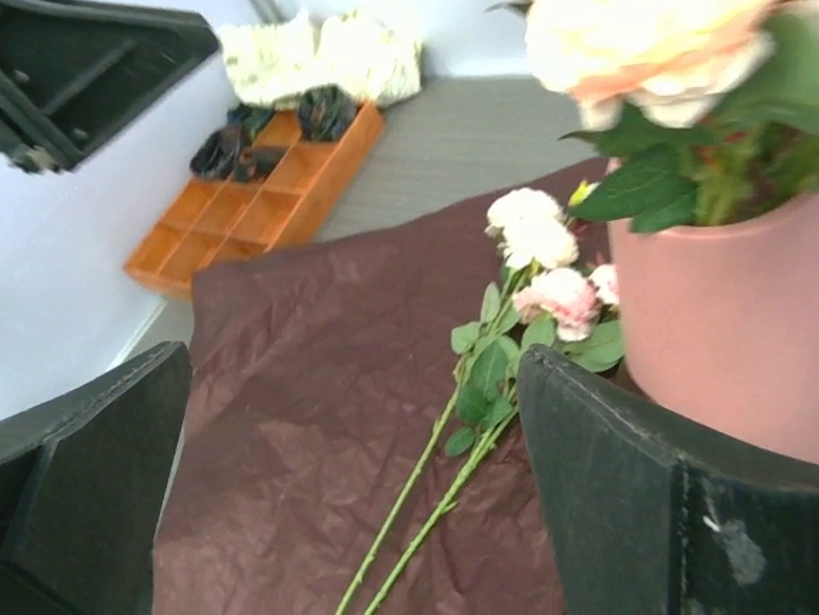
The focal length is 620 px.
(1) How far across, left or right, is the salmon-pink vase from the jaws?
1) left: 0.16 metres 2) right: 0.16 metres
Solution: 2
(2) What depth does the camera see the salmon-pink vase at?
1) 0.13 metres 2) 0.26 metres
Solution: 2
